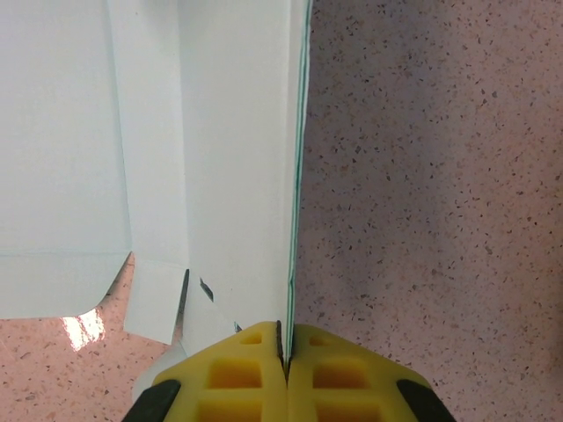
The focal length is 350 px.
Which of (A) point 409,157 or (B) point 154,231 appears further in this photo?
(A) point 409,157

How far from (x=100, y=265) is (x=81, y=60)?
11.7 centimetres

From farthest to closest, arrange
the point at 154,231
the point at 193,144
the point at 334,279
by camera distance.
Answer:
1. the point at 334,279
2. the point at 154,231
3. the point at 193,144

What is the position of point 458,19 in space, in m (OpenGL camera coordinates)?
(0.118, 0.131, -0.228)

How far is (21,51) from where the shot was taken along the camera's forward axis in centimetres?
18.3

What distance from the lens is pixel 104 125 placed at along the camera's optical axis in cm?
19.3

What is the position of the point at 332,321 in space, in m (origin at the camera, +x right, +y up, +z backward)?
(0.034, -0.072, -0.231)

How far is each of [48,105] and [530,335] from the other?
35.4 cm

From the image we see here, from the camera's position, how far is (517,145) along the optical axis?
241mm

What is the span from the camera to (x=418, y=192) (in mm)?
233

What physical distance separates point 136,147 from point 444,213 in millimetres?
203

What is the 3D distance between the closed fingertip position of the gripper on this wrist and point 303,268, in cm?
13.3

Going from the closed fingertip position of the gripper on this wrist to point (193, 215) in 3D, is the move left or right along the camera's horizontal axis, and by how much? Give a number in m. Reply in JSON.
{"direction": "left", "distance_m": 0.050}

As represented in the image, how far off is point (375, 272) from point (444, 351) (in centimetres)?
8.0

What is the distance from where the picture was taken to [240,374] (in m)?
0.071

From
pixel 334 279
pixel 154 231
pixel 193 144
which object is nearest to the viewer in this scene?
pixel 193 144

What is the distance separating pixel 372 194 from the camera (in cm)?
22.9

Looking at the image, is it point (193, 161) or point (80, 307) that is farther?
point (80, 307)

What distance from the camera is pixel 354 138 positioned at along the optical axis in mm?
224

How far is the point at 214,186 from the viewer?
161mm

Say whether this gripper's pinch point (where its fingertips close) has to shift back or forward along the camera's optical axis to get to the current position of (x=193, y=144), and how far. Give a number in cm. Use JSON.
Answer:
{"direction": "forward", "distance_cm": 8.7}

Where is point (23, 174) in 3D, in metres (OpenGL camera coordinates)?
(-0.146, 0.023, -0.192)

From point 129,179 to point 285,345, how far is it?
0.160 metres

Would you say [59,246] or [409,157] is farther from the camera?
[409,157]

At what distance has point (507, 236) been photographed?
0.803ft

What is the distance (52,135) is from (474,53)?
0.270 m

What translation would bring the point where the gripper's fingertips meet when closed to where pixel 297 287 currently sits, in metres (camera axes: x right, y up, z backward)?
(0.008, -0.014, -0.133)
